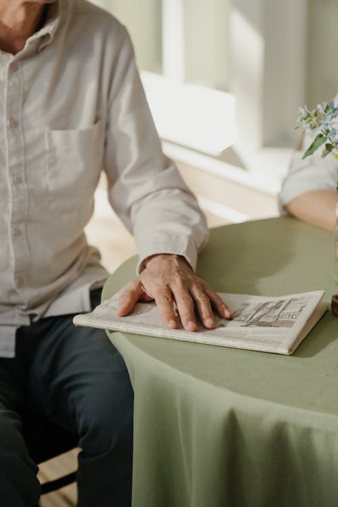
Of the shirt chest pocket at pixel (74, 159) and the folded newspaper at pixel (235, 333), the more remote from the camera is the shirt chest pocket.
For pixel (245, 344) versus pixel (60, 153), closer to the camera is pixel (245, 344).
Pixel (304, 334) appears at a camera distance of 1.75 metres.
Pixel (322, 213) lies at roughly 2.17 metres from the camera.
